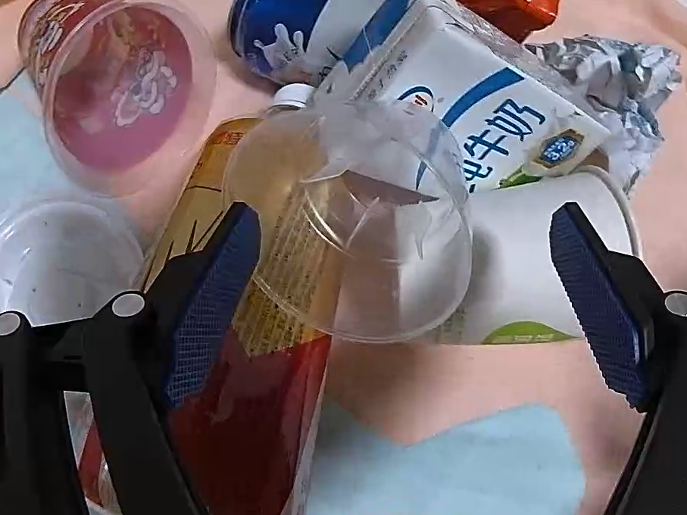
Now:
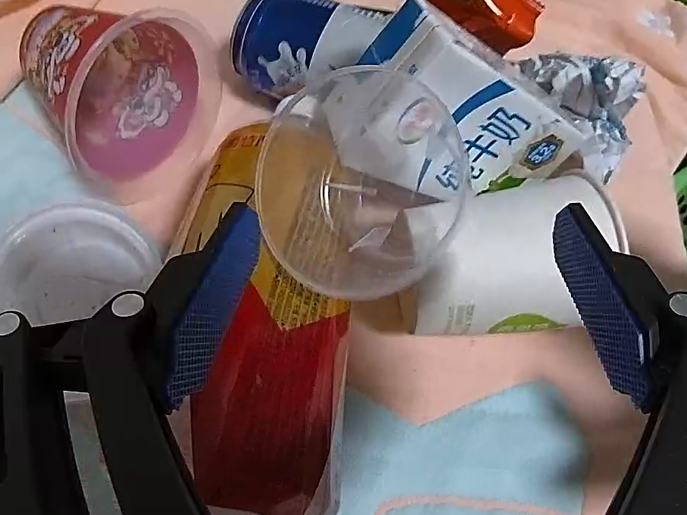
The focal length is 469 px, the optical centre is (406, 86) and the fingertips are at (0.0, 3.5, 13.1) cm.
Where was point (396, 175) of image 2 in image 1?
[390, 173]
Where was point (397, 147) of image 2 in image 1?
[388, 143]
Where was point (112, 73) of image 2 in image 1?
[112, 57]
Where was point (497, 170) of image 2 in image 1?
[508, 168]
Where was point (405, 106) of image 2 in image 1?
[395, 98]
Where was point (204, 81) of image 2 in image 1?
[198, 66]
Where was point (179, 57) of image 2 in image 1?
[172, 42]
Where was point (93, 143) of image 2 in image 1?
[88, 132]
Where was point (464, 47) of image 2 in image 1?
[463, 30]
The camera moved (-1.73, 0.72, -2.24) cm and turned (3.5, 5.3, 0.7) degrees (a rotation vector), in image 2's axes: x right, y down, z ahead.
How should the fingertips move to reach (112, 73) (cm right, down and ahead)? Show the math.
In image 1: (112, 57)
Lens distortion: noticeable, but triangulation still works here
Without the rotation = (112, 57) rotated by (-3.5, -5.3, -0.7) degrees = (48, 89)
Parallax in x = 48 − 112 = -64 px
Pixels from centre = 48 − 406 = -358 px
Depth = (focal length × move right − pixels from centre × move ahead) ÷ parallax = (469 × (-1.73) − (-358) × (-2.24)) ÷ (-64) = (-811.37 − 801.92) ÷ (-64) = -1613.29 ÷ (-64) = 25.2 cm
Right of the camera ≈ -18.5 cm
Down from the camera ≈ -0.9 cm
From the fingertips = (right, down, depth) − fingertips = (-18.5, -0.9, 25.2) − (0.0, 3.5, 13.1) = (-18.5, -4.4, 12.1) cm
Would the fingertips close on that exact spot? no
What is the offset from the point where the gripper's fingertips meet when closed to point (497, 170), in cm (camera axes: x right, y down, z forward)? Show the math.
In image 1: (508, 168)
Lens distortion: small
Without the rotation = (508, 168) rotated by (-3.5, -5.3, -0.7) degrees = (465, 195)
Parallax in x = 465 − 497 = -32 px
Pixels from centre = 465 − 406 = 59 px
Depth = (focal length × move right − pixels from centre × move ahead) ÷ parallax = (469 × (-1.73) − 59 × (-2.24)) ÷ (-32) = (-811.37 − (-132.16)) ÷ (-32) = -679.21 ÷ (-32) = 21.2 cm
Right of the camera = (x − centre x) × depth ÷ focal length = (497 − 406) × 21.2 ÷ 469 = 4.1 cm
Down from the camera = (y − centre y) × depth ÷ focal length = (170 − 86) × 21.2 ÷ 469 = 3.8 cm
From the fingertips = (right, down, depth) − fingertips = (4.1, 3.8, 21.2) − (0.0, 3.5, 13.1) = (4.1, 0.3, 8.1) cm
Would the fingertips close on that exact spot? no
